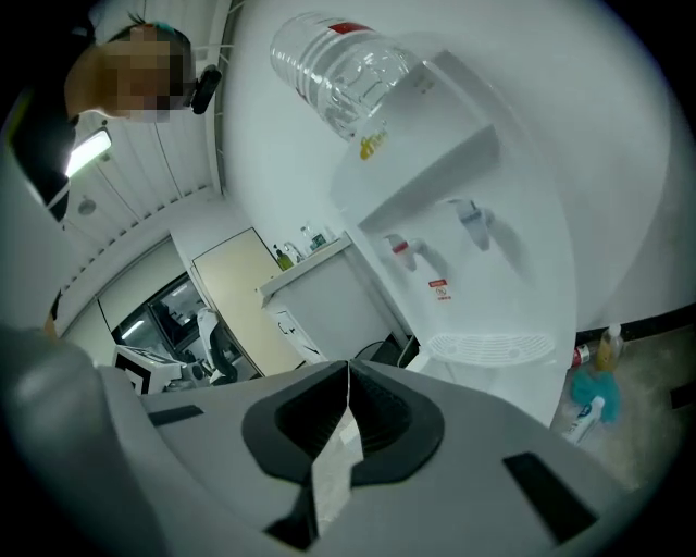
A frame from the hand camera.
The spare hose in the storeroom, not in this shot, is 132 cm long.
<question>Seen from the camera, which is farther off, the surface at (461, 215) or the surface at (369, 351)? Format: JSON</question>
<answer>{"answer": "surface at (369, 351)"}</answer>
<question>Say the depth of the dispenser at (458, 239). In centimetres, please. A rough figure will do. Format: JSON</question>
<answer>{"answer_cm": 20}</answer>
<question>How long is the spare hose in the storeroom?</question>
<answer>The spare hose is 132 cm long.</answer>
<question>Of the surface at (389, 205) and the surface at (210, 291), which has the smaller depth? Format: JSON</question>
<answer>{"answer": "surface at (389, 205)"}</answer>
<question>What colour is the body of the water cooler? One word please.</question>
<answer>White</answer>
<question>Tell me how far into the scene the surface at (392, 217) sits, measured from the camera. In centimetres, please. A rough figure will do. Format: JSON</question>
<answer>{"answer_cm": 25}</answer>
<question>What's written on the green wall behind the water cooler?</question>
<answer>The wall behind the cooler is white, not green, and I don't see any writing on it.</answer>
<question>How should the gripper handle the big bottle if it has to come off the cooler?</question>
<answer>Support its weight and turn it upright as it lifts off, since water can pour out of the neck.</answer>
